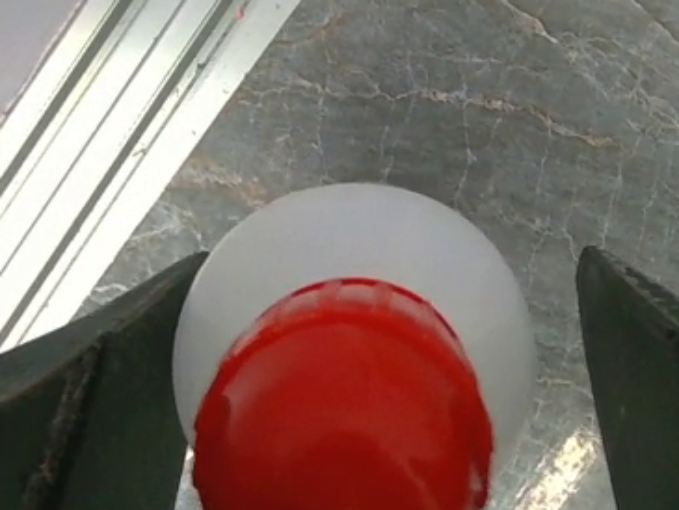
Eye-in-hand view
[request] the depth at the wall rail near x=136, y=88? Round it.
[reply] Somewhere near 9in.
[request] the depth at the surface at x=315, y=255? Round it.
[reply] Somewhere near 4in.
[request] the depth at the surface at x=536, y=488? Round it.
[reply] Somewhere near 9in.
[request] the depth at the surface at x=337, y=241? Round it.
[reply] Somewhere near 4in.
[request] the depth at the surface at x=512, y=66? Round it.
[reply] Somewhere near 8in.
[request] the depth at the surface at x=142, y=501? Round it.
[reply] Somewhere near 4in.
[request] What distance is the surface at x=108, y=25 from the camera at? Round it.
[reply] I'd say 9in.
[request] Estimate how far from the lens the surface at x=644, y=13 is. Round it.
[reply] I'd estimate 8in.
